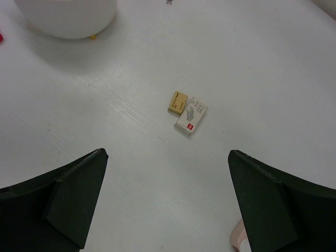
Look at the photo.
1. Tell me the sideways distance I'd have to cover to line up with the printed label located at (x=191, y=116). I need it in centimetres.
Roughly 3.9 cm right for the printed label located at (x=191, y=116).
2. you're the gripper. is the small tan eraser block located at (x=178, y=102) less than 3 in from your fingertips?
no
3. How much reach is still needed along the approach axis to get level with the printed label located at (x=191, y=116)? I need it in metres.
0.139 m or so.
